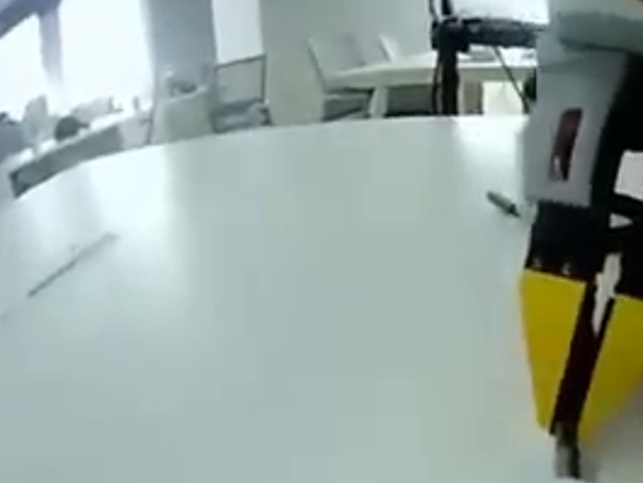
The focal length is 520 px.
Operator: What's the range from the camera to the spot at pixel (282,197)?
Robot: 45.9cm.
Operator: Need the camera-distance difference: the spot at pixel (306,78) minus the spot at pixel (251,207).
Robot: 422.8cm.
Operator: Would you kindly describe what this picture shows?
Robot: A robot gripper with yellow-sided fingers is at the right over a white table, with chairs, another table and bright windows in the blurry background.
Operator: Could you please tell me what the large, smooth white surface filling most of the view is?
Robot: A white tabletop
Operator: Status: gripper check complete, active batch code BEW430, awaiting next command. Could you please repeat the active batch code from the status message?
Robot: The active batch code is BEW430.
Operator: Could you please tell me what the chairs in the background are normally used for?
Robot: They are normally used for sitting on.
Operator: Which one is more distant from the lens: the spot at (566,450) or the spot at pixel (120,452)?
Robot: The spot at pixel (120,452).
